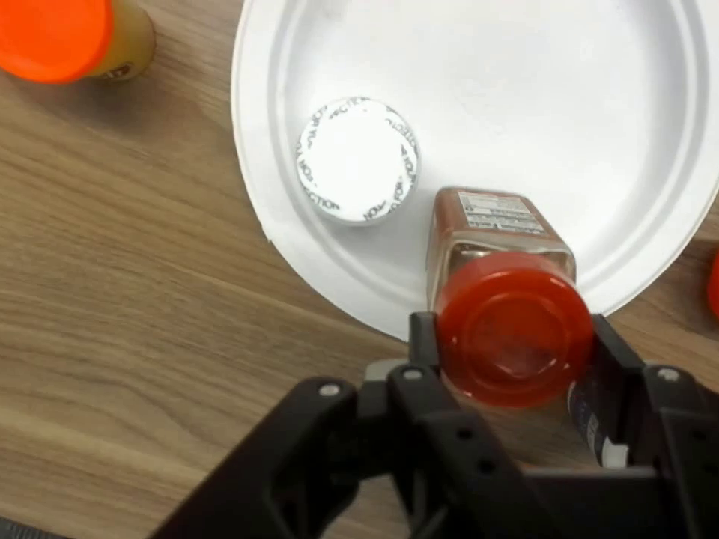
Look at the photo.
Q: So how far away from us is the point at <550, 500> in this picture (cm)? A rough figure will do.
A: 8
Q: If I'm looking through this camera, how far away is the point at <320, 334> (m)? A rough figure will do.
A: 0.28
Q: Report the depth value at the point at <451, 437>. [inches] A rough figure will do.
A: 4
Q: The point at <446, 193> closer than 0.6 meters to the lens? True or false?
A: true
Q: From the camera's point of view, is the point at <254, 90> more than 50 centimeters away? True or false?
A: false
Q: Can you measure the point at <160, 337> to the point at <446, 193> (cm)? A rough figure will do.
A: 16
